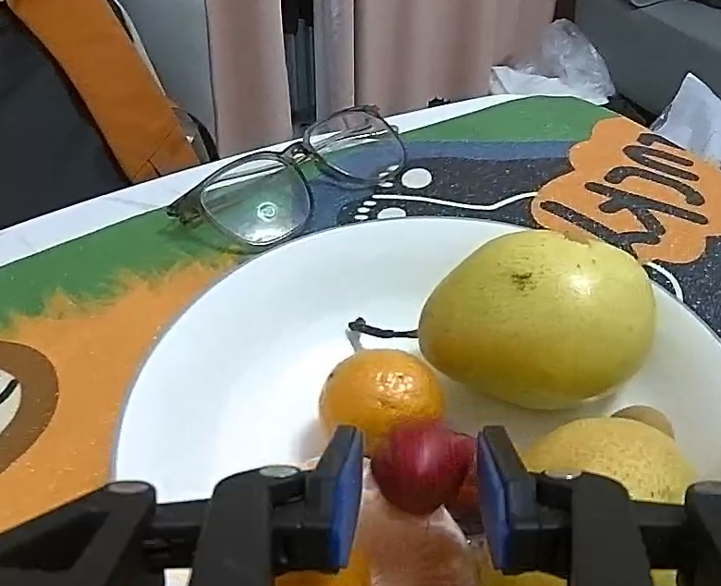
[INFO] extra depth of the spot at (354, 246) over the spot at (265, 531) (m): 0.17
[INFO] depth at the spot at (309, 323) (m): 0.25
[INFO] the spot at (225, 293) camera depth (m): 0.24
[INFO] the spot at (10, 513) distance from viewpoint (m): 0.21
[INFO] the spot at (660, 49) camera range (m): 1.60
